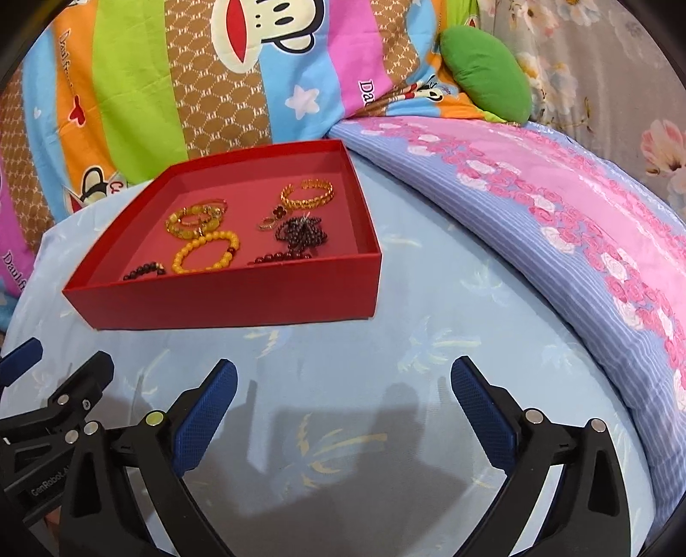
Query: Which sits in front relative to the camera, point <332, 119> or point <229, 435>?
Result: point <229, 435>
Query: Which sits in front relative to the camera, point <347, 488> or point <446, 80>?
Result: point <347, 488>
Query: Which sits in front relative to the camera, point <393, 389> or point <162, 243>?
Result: point <393, 389>
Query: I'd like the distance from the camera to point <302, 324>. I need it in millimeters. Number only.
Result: 161
